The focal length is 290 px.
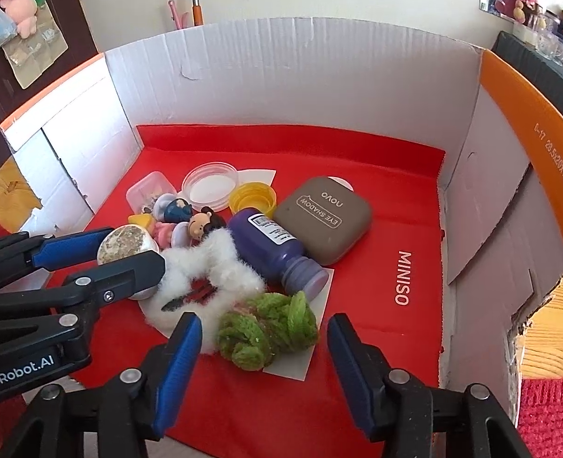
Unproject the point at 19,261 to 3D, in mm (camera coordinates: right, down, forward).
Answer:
(-140, 15, 106)

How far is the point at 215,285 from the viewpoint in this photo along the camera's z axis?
14.0 cm

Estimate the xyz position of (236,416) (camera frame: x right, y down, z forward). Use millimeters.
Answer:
(-19, 84, 109)

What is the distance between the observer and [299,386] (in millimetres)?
117

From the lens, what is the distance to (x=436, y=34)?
0.119 metres

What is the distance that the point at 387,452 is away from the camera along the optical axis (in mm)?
48

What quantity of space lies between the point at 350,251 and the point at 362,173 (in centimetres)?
6.7

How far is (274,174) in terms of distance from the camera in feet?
0.680

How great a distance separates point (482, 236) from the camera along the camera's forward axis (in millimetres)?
119

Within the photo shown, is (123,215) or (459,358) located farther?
(123,215)

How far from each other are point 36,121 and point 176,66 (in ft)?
0.364

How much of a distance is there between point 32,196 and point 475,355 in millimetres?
277

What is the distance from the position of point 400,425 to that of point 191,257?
0.129 meters

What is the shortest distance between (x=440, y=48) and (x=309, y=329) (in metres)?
0.168

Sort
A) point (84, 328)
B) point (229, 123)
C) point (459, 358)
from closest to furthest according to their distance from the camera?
1. point (84, 328)
2. point (459, 358)
3. point (229, 123)

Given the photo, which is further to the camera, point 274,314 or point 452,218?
point 452,218

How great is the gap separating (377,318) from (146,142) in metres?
0.241

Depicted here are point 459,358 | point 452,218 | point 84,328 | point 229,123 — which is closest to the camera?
point 84,328

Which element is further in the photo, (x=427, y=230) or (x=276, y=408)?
(x=427, y=230)

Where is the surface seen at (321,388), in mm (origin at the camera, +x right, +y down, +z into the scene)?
(19, 71, 116)

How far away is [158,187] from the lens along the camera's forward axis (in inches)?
7.95

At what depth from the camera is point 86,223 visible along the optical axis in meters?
0.200

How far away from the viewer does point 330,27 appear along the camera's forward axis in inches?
5.55
